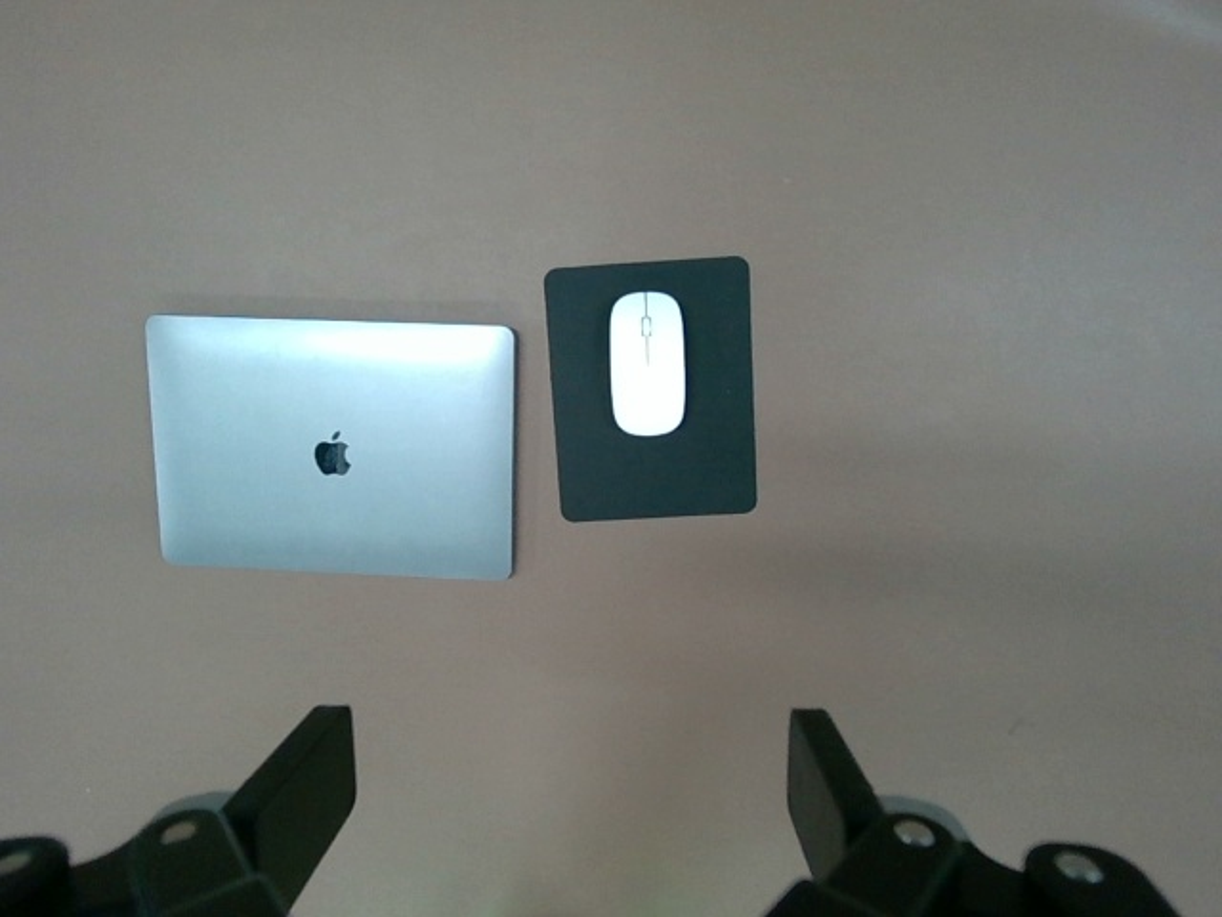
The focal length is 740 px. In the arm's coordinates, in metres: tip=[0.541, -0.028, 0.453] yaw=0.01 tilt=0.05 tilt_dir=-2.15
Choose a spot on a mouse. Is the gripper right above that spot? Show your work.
Mouse: pixel (646, 319)
Where the gripper would land: (620, 471)
Gap right in the image ≈ 0.024 m
Gap up in the image ≈ 0.122 m
Image right, in the arm's axes = (cos(yaw), sin(yaw)) = (cos(0.01), sin(0.01)) = (1.000, 0.010)
Image up, in the arm's axes = (-sin(yaw), cos(yaw)) = (-0.010, 1.000)
Move = gap right * image right + gap up * image up = 0.024 * (1.000, 0.010) + 0.122 * (-0.010, 1.000) = (0.023, 0.122) m
New position = tip + move = (0.541, -0.028) + (0.023, 0.122) = (0.564, 0.094) m
Distance to move = sqrt(0.023^2 + 0.122^2) = 0.124 m
Lined up (within 0.02 m)? 0.124 >= 0.02, so no
